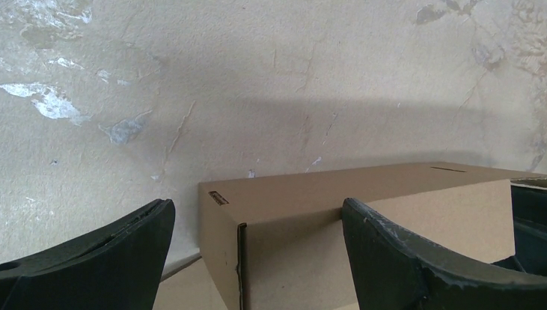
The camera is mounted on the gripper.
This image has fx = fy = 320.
[INFO] point (274, 144) depth (from camera): 9.1 in.
[INFO] measured distance point (108, 123) to point (129, 275): 4.4 in.
[INFO] point (73, 32) vs point (322, 49) nearer: Point (73, 32).
[INFO] point (362, 171) vs point (54, 103) closest: Point (54, 103).
[INFO] point (129, 275) distance from lens: 4.0 in.
[INFO] camera-to-point (108, 123) distance: 7.3 in.
[INFO] true distance point (322, 49) to point (362, 171): 3.8 in.
